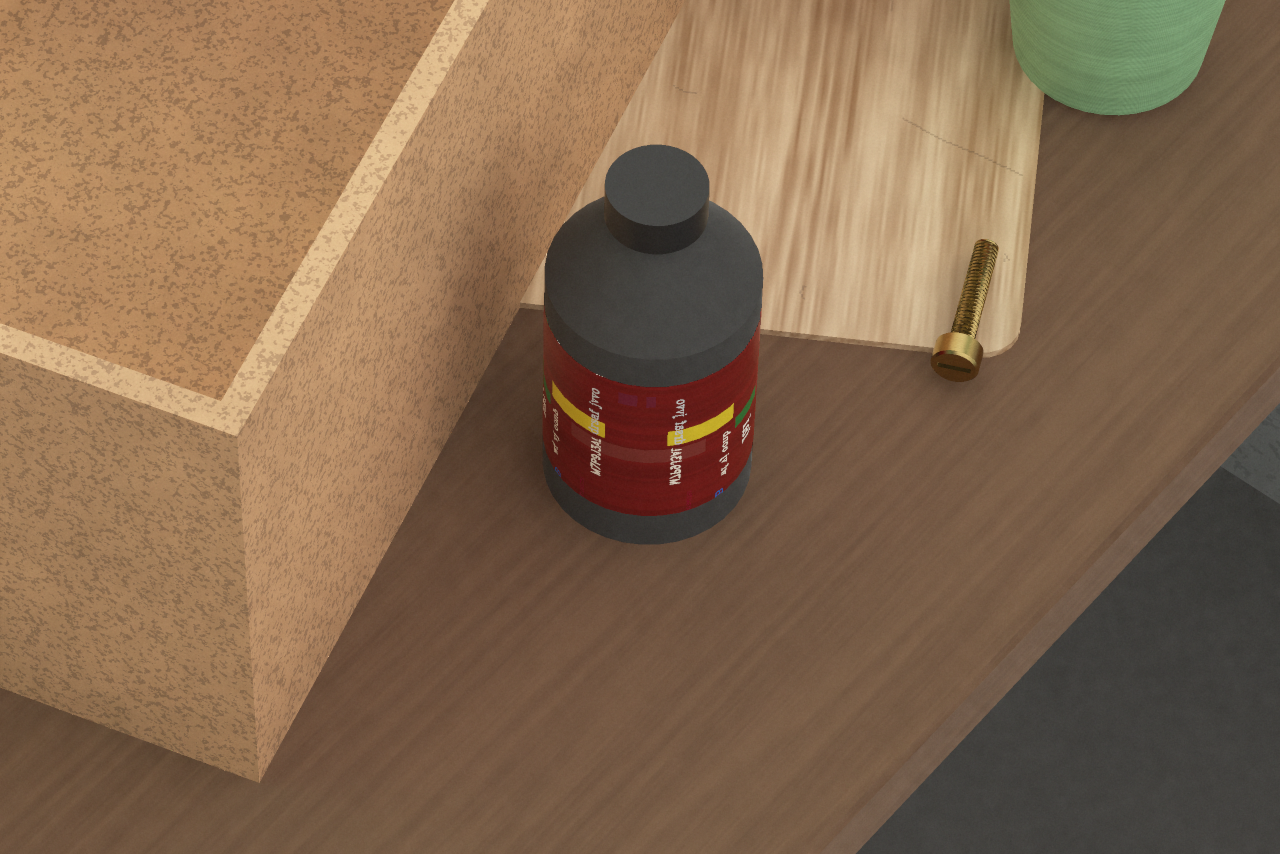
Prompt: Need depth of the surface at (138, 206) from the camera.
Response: Its depth is about 1.72 metres.

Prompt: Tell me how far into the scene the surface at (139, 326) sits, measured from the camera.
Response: Around 1.69 metres.

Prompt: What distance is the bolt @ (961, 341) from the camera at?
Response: The bolt @ (961, 341) sits about 1.67 metres away.

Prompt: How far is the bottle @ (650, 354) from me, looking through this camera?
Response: The depth is 1.57 metres.

